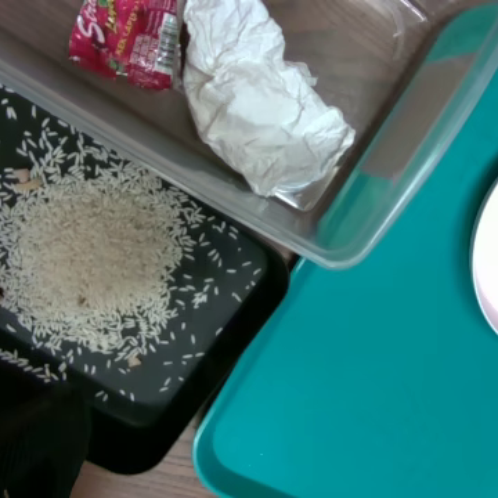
Lateral offset, tool tip to the white tissue seen at x=274, y=132 (meters)? Leave out the unit. Positive means left.
Answer:
0.018
how far to the red snack wrapper seen at x=125, y=36 from gripper tips in each direction
[meters] Leave out the unit. Positive means left and up and forward.
Answer:
0.105, 0.070, 0.215
Please estimate how far the teal tray seen at x=376, y=389 lies ahead of the gripper tips along its pointing axis. [meters] Leave out the unit.
Answer:
0.206
I need to center on the teal tray seen at x=376, y=389. Shift left or right?
Answer:
right
